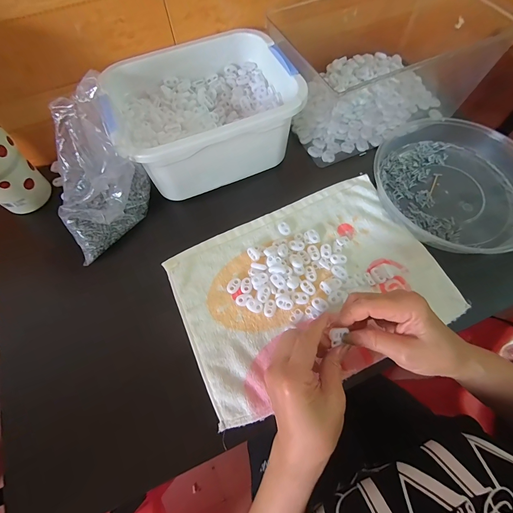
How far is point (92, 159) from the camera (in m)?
0.31
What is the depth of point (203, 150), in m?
0.37
